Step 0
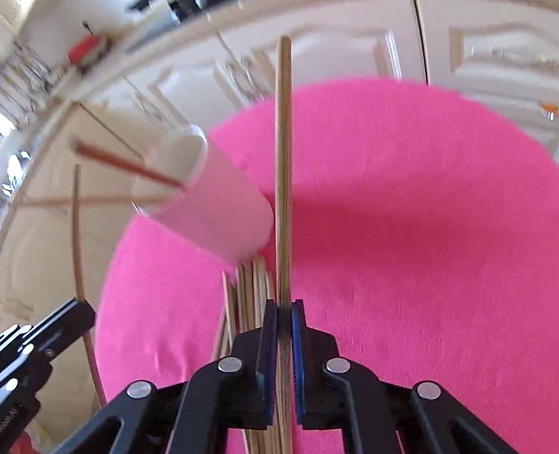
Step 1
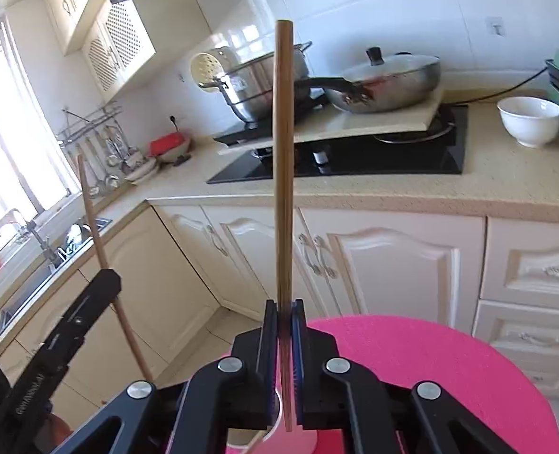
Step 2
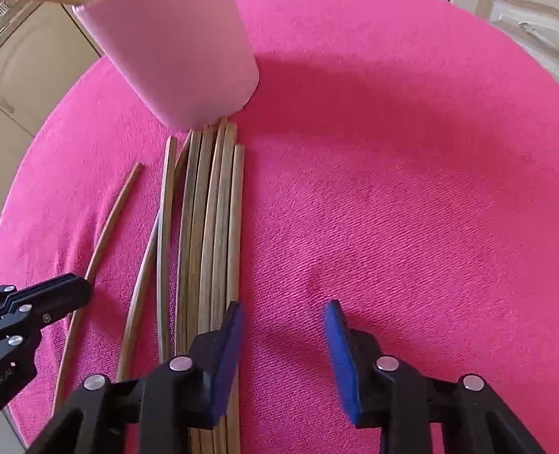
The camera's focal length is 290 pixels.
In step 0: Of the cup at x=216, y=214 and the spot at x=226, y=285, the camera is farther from the spot at x=226, y=285.
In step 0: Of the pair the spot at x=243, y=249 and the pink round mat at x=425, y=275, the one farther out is the spot at x=243, y=249.
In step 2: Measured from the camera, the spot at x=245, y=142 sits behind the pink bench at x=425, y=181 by 26 mm.
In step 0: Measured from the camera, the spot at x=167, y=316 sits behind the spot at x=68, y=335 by 156 mm.
